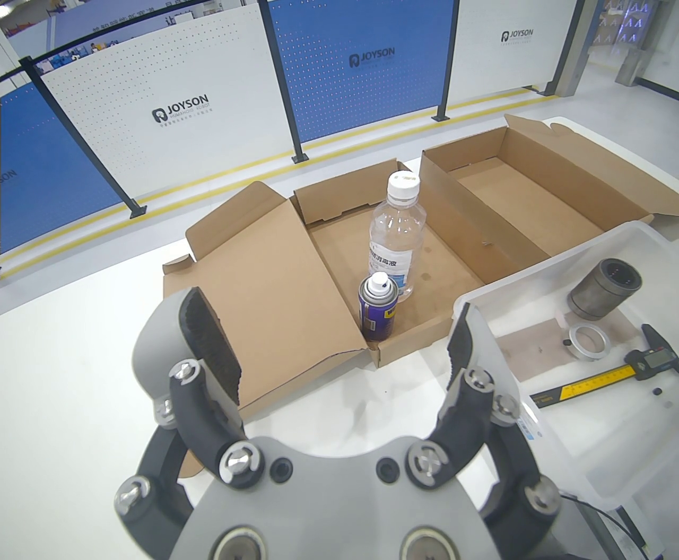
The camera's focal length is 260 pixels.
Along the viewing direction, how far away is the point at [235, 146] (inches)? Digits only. 80.8
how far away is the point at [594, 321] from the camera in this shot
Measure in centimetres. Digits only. 32.1
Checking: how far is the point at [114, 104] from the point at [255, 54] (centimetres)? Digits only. 101.2
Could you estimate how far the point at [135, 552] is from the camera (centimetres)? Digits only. 23.7
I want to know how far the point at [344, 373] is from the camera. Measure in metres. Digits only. 0.326
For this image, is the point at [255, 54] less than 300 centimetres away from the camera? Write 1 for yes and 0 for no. 1
